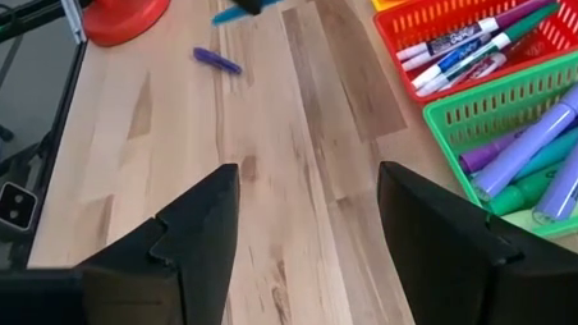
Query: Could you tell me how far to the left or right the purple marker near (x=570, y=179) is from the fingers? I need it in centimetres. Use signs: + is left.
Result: -18.2
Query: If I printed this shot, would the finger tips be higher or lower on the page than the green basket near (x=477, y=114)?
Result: lower
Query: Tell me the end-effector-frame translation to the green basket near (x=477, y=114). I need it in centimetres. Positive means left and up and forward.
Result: [-14.7, -6.2, 20.0]
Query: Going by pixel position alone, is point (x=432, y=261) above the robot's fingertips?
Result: no
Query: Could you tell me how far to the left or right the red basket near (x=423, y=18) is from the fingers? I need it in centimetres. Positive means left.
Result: -13.2
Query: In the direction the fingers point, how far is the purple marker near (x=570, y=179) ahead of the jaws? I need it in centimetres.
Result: 13.6
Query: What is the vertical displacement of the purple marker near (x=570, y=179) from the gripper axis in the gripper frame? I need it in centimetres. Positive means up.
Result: -8.2
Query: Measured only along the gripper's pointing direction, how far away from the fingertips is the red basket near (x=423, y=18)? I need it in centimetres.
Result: 30.2
